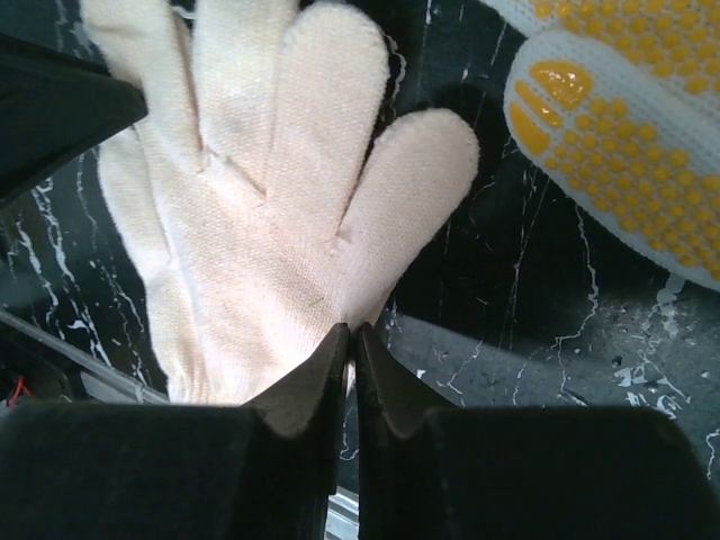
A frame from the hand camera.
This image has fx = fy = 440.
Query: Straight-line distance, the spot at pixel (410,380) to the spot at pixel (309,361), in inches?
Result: 1in
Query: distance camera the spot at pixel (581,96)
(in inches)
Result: 4in
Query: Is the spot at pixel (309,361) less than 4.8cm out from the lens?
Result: Nope
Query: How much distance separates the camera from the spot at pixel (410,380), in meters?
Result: 0.09m
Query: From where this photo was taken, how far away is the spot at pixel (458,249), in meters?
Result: 0.14m
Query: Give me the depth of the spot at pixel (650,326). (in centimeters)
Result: 12cm
